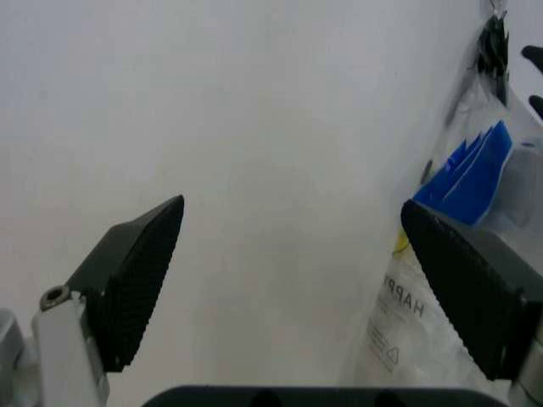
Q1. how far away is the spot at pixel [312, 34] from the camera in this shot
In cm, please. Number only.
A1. 37.1

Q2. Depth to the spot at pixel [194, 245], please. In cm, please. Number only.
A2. 41.0

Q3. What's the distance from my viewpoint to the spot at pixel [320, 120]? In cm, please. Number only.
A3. 39.4

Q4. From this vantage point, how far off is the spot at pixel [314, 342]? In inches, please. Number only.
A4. 18.1

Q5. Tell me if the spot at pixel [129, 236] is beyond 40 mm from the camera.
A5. Yep

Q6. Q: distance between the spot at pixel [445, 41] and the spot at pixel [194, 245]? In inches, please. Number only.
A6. 16.7

